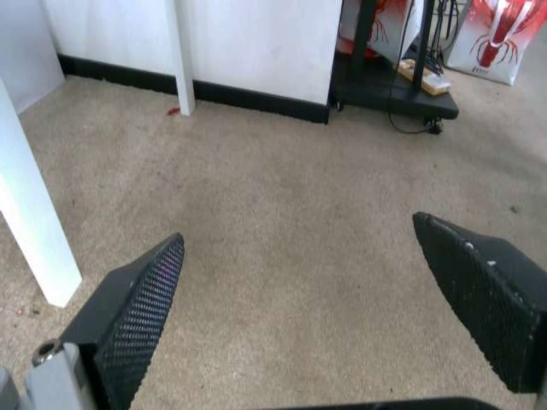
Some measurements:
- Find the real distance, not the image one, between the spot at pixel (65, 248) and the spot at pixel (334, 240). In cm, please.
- 50.5 cm.
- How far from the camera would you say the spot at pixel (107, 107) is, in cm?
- 83.5 cm.
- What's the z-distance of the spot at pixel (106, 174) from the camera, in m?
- 0.663 m.
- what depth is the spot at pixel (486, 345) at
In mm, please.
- 85 mm.
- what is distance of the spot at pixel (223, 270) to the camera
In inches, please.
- 20.8 in.
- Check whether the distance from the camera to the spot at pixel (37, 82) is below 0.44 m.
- No.
